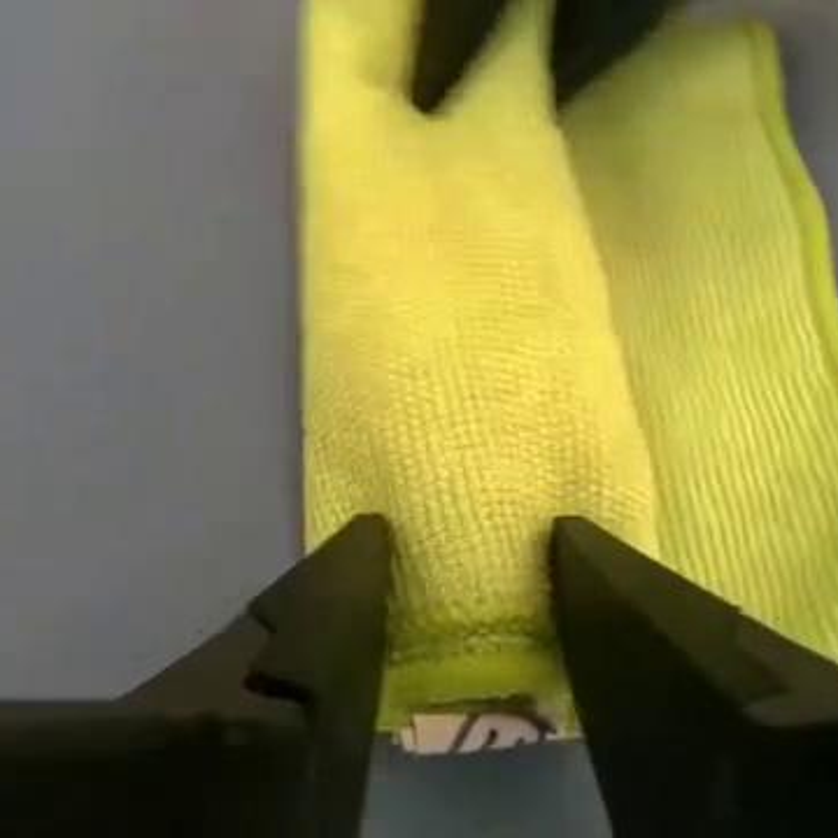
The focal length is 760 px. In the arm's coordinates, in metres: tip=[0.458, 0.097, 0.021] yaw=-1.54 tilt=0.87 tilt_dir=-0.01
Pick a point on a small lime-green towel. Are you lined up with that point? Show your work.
Small lime-green towel: pixel (578, 357)
Where the gripper would land if it went straight down: (458, 559)
Gap right in the picture ≈ 0.022 m
Gap up in the picture ≈ 0.035 m
Picture right, in the arm's axes = (cos(yaw), sin(yaw)) = (cos(-1.54), sin(-1.54)) = (0.031, -1.000)
Picture up, in the arm's axes = (-sin(yaw), cos(yaw)) = (1.000, 0.031)
Move = gap right × picture right + gap up × picture up = 0.022 × (0.031, -1.000) + 0.035 × (1.000, 0.031) = (0.036, -0.021) m
New position = tip + move = (0.458, 0.097) + (0.036, -0.021) = (0.494, 0.076) m
Distance to move = √(0.036² + (-0.021)²) = 0.042 m
Lined up (within 0.02 m)? 0.042 ≥ 0.02, so no
